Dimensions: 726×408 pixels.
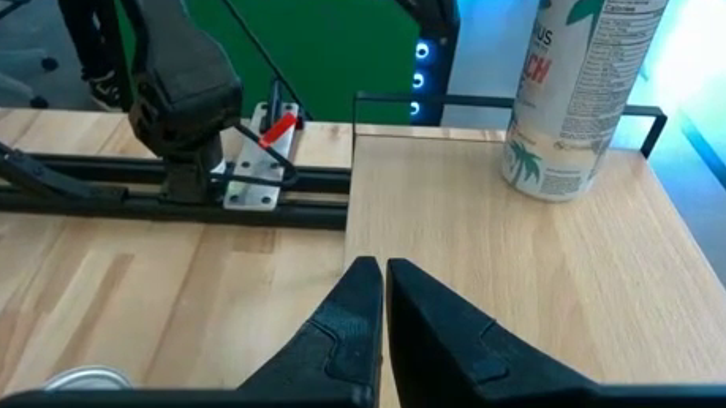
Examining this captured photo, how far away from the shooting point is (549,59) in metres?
0.258

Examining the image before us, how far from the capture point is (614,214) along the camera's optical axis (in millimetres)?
310

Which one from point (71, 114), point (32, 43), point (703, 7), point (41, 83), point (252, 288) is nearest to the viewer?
point (252, 288)

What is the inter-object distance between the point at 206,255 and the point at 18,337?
15.9 centimetres

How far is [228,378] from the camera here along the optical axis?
0.378 meters

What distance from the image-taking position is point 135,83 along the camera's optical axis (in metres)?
0.412

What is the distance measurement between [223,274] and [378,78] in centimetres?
110.9

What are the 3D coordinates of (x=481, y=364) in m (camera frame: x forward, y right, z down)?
(0.064, 0.015, 0.020)

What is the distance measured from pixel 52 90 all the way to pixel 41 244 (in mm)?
2076

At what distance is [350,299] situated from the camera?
0.083 metres

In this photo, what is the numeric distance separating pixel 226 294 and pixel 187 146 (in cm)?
13.5

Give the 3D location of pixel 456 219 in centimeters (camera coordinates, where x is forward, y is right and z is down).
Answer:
(30.2, 5.4, 0.9)

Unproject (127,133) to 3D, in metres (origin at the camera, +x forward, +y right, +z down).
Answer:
(0.613, -0.286, -0.085)

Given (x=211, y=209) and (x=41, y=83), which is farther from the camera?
(x=41, y=83)

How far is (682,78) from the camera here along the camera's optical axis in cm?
263.4

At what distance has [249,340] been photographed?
40.4cm

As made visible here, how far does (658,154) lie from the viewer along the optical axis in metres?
2.092

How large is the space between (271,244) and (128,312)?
135mm

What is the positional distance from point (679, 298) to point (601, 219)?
0.060 m

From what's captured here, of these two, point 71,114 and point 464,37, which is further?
point 464,37

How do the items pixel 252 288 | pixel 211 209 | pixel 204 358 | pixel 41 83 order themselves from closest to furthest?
pixel 204 358 → pixel 252 288 → pixel 211 209 → pixel 41 83

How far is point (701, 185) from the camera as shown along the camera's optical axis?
6.334 ft

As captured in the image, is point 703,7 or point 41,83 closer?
point 41,83
